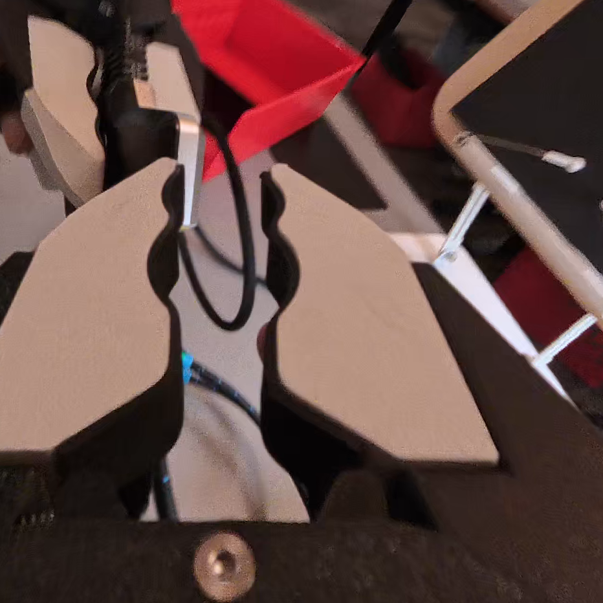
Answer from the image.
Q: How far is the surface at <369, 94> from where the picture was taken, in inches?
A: 90.9 inches.
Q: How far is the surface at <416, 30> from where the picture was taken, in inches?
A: 138.4 inches.
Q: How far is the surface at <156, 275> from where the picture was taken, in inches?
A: 3.6 inches.
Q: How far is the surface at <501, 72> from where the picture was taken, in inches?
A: 19.1 inches.
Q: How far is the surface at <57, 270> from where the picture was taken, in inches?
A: 3.4 inches.
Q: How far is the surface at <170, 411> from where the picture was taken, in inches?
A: 3.1 inches.
